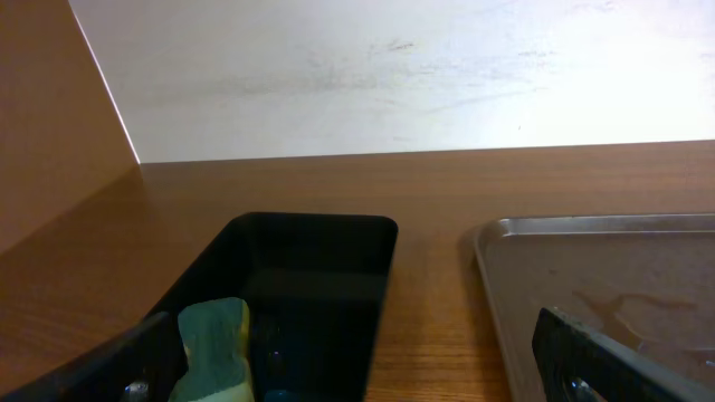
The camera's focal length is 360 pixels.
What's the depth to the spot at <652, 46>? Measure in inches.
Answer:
About 19.6 in from the camera.
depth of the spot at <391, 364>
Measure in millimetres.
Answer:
Roughly 273 mm from the viewpoint.
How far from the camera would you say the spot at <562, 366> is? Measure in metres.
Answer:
Depth: 0.084 m.
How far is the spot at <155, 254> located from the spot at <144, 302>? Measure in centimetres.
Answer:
Looks like 8.7 cm.
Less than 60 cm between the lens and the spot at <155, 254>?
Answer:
Yes
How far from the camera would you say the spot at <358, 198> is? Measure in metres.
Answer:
Roughly 0.497 m from the viewpoint.
